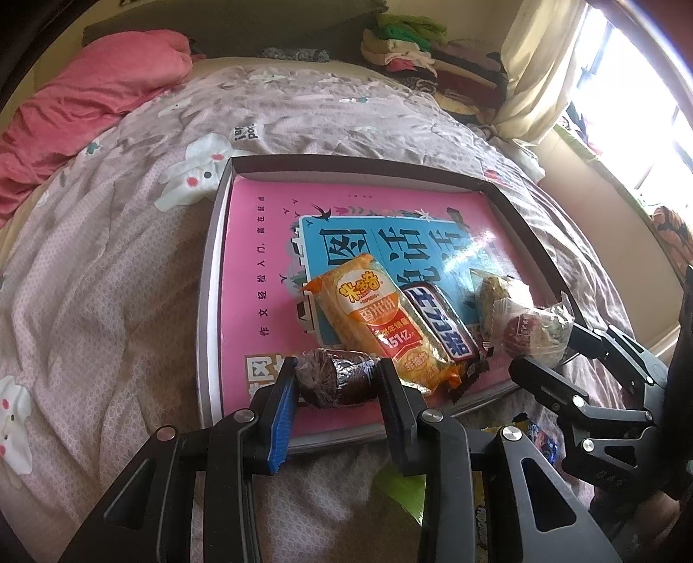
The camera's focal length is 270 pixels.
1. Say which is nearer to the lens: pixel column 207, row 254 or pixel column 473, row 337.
pixel column 207, row 254
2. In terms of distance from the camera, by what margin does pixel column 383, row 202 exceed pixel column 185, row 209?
5.6 centimetres
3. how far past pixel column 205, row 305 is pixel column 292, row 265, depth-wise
5.2 centimetres
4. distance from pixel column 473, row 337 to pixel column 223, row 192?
21.2 centimetres
